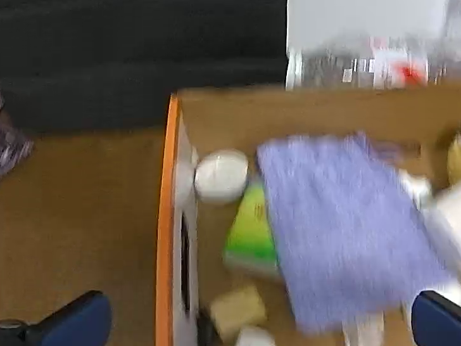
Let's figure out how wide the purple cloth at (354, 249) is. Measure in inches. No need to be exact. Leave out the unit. 4
